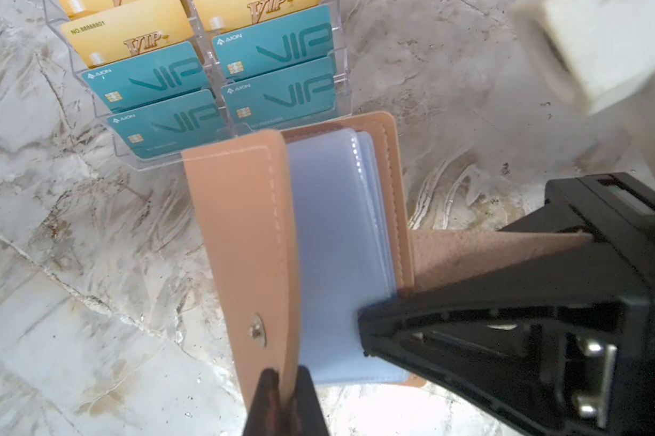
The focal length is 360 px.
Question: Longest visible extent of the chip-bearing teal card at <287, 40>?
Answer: 85 mm or so.

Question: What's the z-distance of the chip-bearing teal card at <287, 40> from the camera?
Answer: The chip-bearing teal card at <287, 40> sits about 263 mm away.

